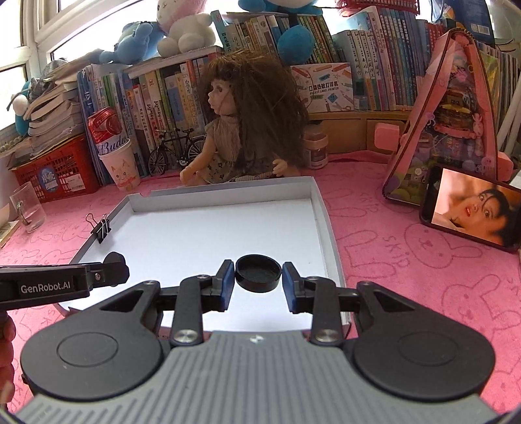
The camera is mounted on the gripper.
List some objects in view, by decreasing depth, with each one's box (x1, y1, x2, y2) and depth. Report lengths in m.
black toy bicycle: [148, 128, 205, 176]; 0.497 m
red plastic basket: [12, 134, 100, 203]; 0.483 m
white paper cup: [99, 141, 140, 192]; 0.436 m
book: [125, 46, 223, 79]; 0.412 m
red beer can: [88, 107, 125, 155]; 0.388 m
doll with brown hair: [180, 51, 308, 186]; 0.354 m
white rectangular tray: [60, 177, 345, 331]; 0.310 m
black binder clip: [85, 213, 111, 244]; 0.291 m

